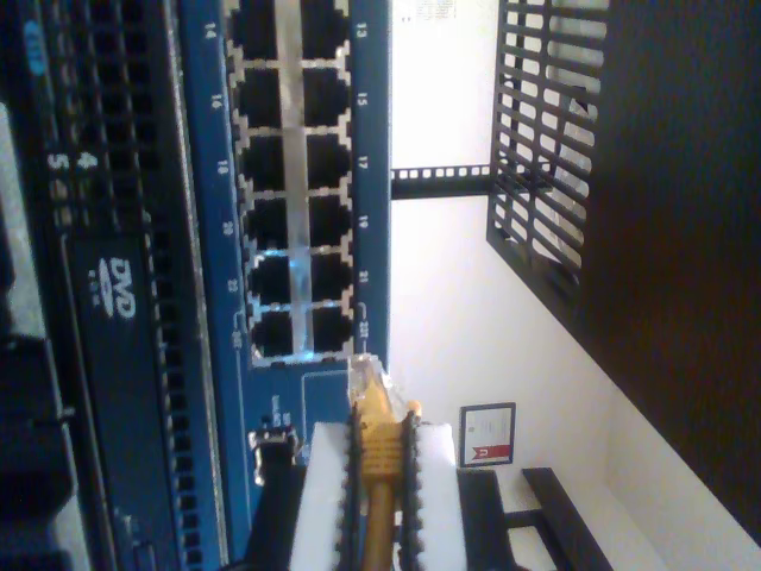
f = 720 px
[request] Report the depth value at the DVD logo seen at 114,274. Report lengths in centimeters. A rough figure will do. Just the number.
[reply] 16
